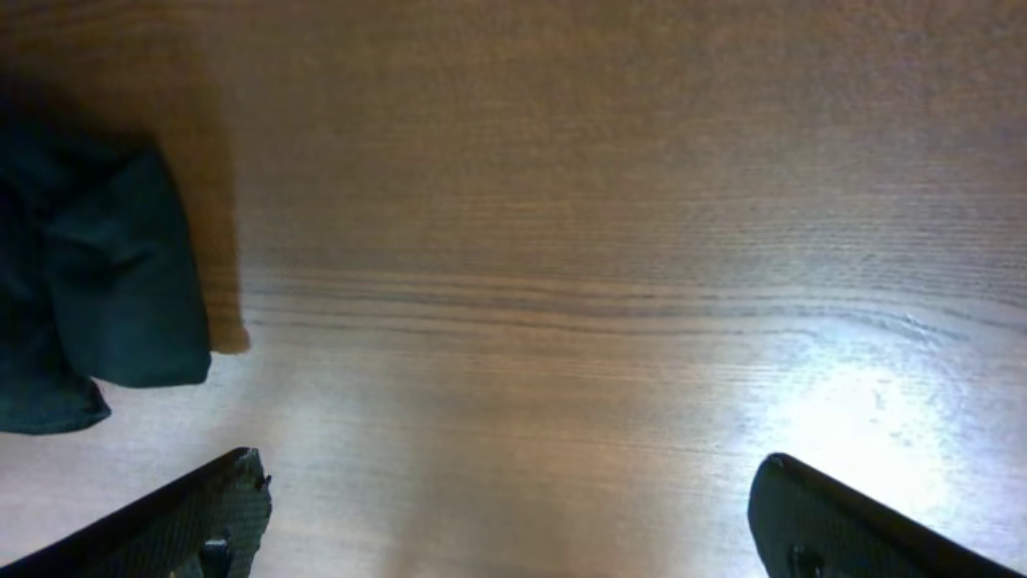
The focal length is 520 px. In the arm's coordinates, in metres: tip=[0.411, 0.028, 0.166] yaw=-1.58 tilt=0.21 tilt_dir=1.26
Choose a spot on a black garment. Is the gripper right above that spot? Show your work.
Black garment: at (101, 299)
Where the gripper would land: (581, 232)
Gap right in the image ≈ -0.262 m
Gap up in the image ≈ -0.044 m
Image right, in the arm's axes = (cos(yaw), sin(yaw)) = (cos(-1.58), sin(-1.58)) = (-0.009, -1.000)
Image up, in the arm's axes = (-sin(yaw), cos(yaw)) = (1.000, -0.009)
Move = gap right × image right + gap up × image up = -0.262 × (-0.009, -1.000) + (-0.044) × (1.000, -0.009) = (-0.042, 0.262) m
New position = tip + move = (0.411, 0.028) + (-0.042, 0.262) = (0.369, 0.290) m
Length of the move = √((-0.042)² + 0.262²) = 0.265 m
Lined up (within 0.02 m)? 0.265 ≥ 0.02, so no
